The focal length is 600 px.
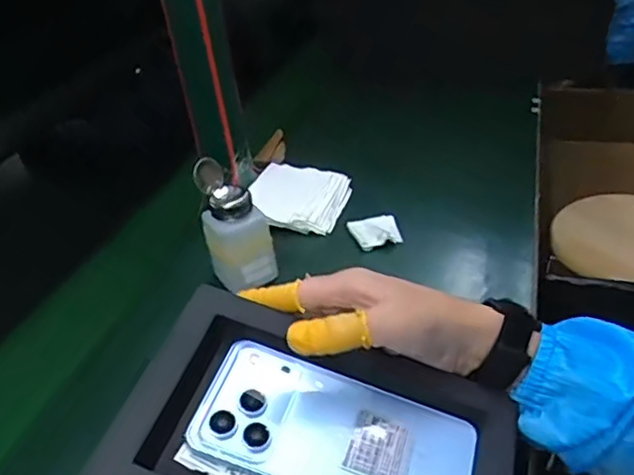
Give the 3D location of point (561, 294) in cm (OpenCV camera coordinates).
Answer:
(33.1, 7.7, 79.1)

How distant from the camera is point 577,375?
1.153 ft

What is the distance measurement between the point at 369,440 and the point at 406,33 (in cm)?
114.6

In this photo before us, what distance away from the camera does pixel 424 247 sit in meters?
0.649

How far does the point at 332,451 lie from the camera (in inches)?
13.78

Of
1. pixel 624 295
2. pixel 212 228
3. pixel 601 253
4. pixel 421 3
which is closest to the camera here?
pixel 212 228

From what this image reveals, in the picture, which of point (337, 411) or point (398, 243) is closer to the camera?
point (337, 411)

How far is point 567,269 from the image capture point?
3.373 feet

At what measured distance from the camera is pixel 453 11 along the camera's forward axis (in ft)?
3.594

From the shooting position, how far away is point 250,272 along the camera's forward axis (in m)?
0.597

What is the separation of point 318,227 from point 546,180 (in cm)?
82.0

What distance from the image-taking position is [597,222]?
109.2cm

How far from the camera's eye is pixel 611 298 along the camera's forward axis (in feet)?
2.512

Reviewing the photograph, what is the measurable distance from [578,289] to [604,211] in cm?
40.6

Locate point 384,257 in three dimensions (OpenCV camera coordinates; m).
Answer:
(0.072, 0.021, 0.632)

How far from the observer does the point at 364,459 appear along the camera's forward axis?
0.350m

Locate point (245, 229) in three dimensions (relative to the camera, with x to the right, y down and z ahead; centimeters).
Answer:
(-6.6, -0.8, 57.0)

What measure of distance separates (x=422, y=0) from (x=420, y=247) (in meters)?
0.683

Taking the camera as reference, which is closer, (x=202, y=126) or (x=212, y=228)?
(x=212, y=228)

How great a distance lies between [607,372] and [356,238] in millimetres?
340

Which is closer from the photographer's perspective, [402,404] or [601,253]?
[402,404]

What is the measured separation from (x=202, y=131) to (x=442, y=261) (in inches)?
11.79

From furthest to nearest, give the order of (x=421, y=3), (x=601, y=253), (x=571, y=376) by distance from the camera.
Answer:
(x=421, y=3)
(x=601, y=253)
(x=571, y=376)
